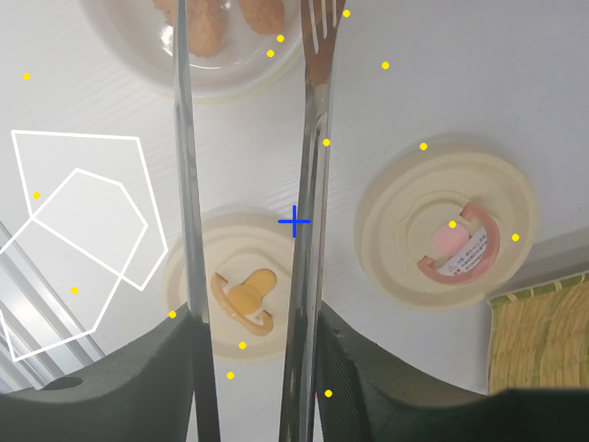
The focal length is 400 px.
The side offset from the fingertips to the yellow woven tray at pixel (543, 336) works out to 8.4 in to the right.
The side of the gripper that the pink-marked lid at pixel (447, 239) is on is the right.
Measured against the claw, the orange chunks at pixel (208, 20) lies left.
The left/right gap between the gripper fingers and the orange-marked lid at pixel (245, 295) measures 0.4 in to the left.
